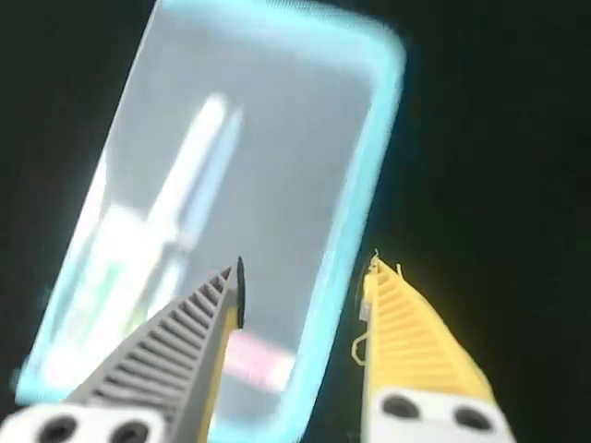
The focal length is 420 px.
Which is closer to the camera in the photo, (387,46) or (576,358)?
(576,358)

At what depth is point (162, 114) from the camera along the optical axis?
0.237m

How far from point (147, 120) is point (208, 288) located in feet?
0.492

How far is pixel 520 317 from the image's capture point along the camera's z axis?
20.8 cm

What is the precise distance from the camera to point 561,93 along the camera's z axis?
23.4 centimetres

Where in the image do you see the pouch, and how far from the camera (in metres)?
(368, 176), 0.226 metres

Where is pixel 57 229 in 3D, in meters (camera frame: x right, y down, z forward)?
(-0.121, 0.007, 0.226)

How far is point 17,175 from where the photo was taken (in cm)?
23.2

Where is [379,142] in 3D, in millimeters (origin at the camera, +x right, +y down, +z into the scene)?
(52, -40, 230)

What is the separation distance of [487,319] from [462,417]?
149mm

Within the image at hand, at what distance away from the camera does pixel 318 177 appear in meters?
0.226

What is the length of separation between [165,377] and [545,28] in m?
0.274

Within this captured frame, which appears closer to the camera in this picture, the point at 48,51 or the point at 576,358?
the point at 576,358

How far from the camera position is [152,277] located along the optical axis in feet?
0.713

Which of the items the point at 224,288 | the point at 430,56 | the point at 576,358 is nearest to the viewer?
the point at 224,288

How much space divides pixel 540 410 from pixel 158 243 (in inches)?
8.01

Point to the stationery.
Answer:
(189, 176)

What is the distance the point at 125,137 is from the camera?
235 mm

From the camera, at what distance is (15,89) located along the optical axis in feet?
0.798
